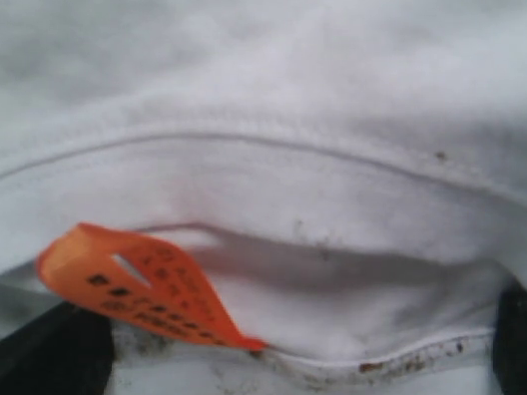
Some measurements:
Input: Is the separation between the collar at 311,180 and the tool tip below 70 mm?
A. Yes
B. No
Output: A. Yes
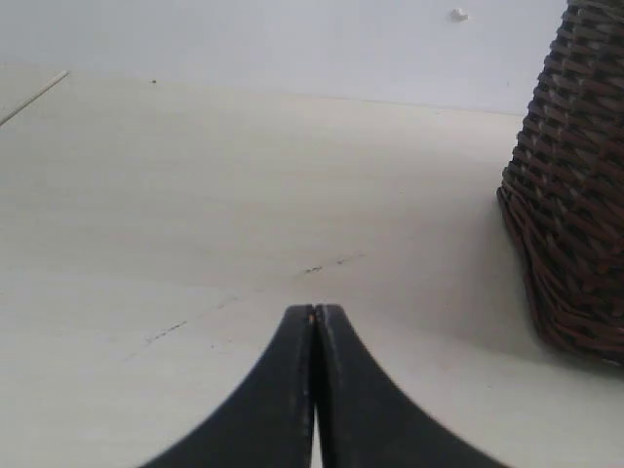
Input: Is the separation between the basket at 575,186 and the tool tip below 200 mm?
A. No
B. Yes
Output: A. No
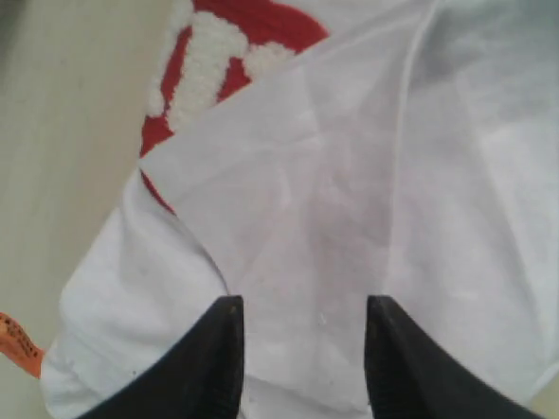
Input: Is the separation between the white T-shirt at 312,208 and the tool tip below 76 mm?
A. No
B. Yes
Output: B. Yes
